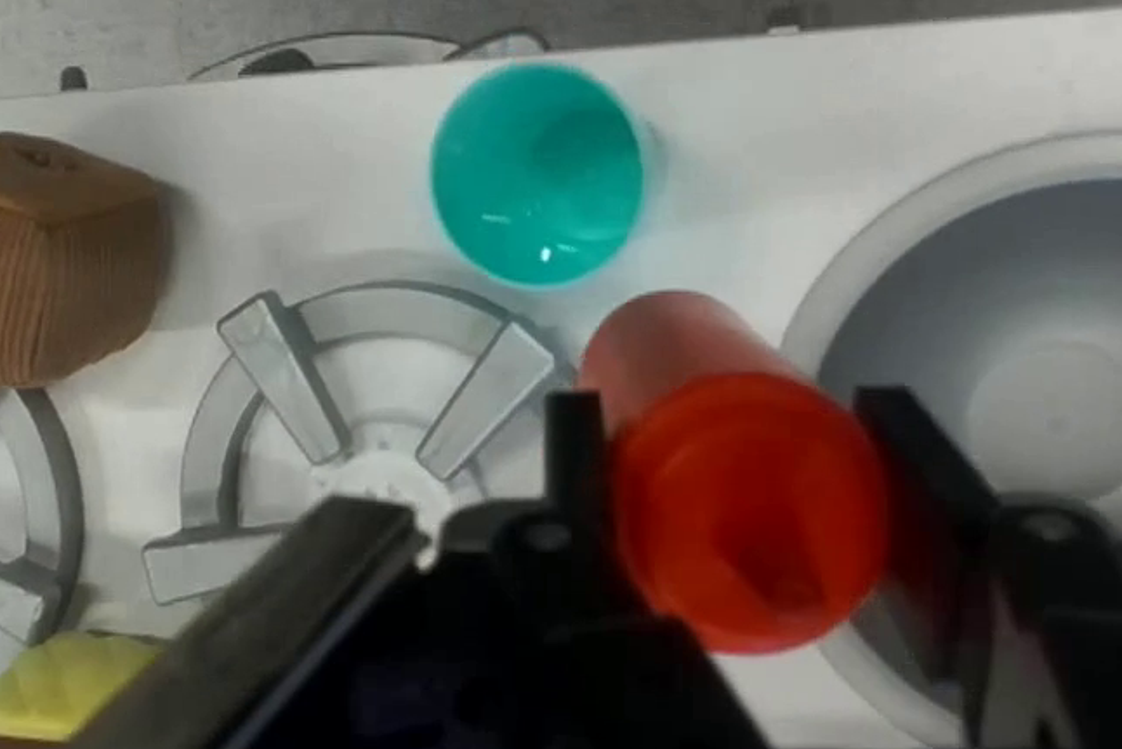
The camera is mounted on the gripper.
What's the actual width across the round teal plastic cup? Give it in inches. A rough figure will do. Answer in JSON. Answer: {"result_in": 2}
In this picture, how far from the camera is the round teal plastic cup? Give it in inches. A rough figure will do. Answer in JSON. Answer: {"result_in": 11}
